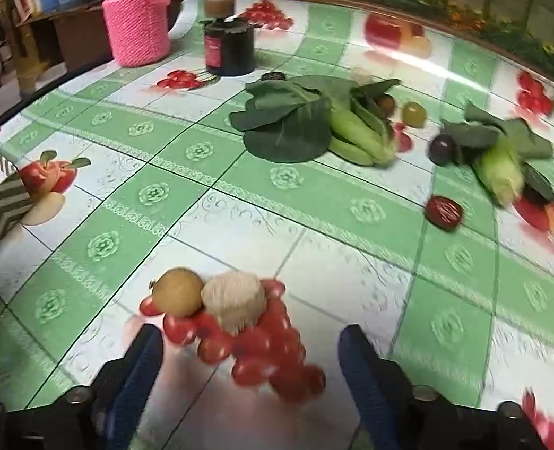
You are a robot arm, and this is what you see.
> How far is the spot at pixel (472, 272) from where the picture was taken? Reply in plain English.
Around 17.6 centimetres.
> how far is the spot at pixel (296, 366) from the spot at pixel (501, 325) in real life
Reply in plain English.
Best guess: 12.6 centimetres.
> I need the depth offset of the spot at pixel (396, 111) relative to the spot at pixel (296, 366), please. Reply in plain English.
About 16.5 centimetres further away.
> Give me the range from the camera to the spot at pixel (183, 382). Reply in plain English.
About 12.7 centimetres from the camera.
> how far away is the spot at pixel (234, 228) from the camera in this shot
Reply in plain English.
Roughly 18.7 centimetres.
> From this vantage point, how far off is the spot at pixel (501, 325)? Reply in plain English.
Roughly 15.3 centimetres from the viewpoint.
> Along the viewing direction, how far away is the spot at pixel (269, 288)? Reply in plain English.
16.1 centimetres from the camera.
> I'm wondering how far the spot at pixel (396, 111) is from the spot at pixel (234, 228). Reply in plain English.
It's about 21.9 centimetres.
